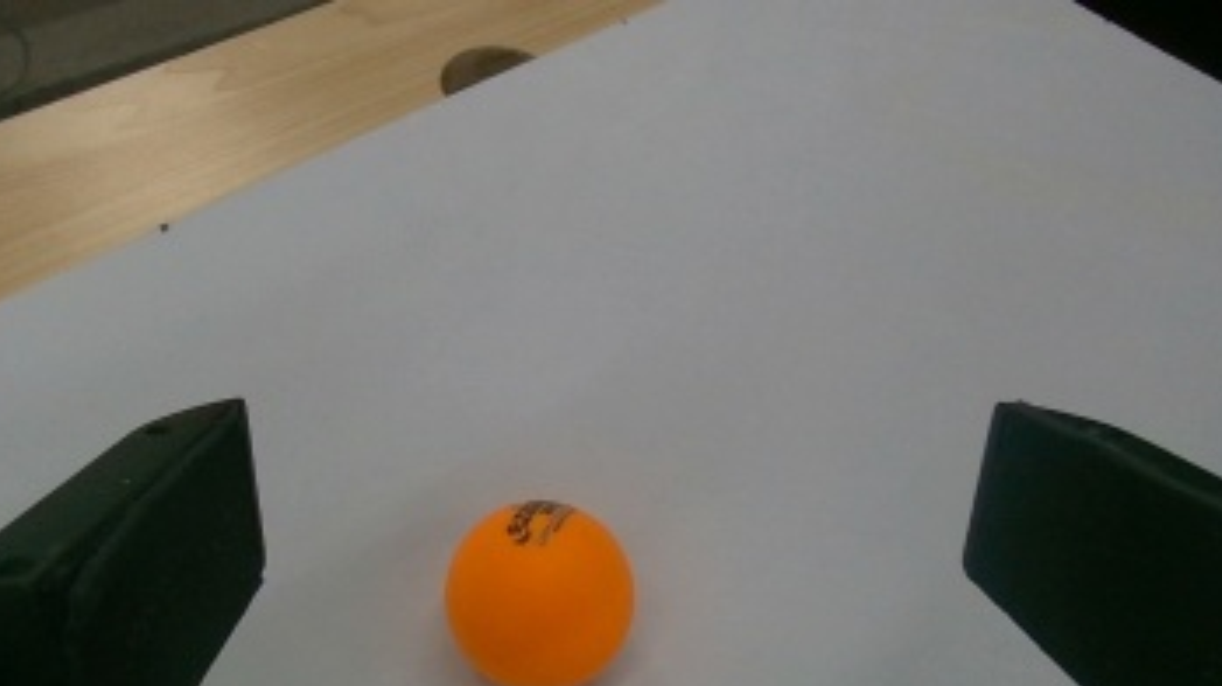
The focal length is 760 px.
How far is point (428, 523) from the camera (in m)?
0.191
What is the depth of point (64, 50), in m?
1.273
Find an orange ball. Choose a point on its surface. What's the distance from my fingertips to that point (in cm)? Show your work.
Where the fingertips would meet: pixel (600, 433), depth ≈ 11.2 cm
Orange ball: pixel (540, 593), depth ≈ 14.9 cm
Ahead = object depth - fingertip depth = 14.9 - 11.2 = 3.7 cm
Right of the fingertips ≈ -0.8 cm
Down from the fingertips ≈ 3.2 cm
Distance = sqrt(ahead^2 + right^2 + down^2) = sqrt(3.7^2 + (-0.8)^2 + 3.2^2) = 5.0 cm
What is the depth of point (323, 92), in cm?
30.4
